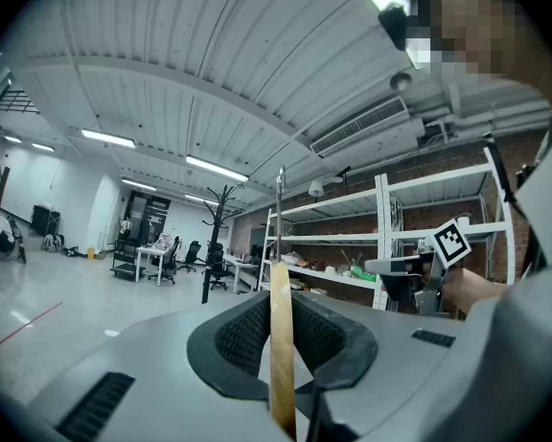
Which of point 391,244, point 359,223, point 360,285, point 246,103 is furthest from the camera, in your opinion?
point 359,223

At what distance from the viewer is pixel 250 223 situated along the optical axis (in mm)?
5098

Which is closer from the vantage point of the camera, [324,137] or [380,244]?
[380,244]

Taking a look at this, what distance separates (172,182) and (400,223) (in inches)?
230.81

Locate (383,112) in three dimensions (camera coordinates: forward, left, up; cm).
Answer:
(108.0, -110.9, 111.9)

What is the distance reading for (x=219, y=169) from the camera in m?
2.467

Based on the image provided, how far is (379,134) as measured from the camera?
128.6 centimetres

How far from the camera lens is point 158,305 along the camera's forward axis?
5.874ft

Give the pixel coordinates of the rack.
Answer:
(218,236)

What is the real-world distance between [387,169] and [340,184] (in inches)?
31.66

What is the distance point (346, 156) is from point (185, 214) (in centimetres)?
597.5

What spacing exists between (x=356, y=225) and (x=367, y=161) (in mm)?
940

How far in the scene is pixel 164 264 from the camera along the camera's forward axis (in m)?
2.808

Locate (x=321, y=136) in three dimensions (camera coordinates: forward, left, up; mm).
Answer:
(1902, -667, 1238)

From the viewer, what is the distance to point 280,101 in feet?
4.767

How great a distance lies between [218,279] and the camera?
11.806ft

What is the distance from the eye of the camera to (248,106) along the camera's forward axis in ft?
4.763

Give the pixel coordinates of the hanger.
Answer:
(282,343)
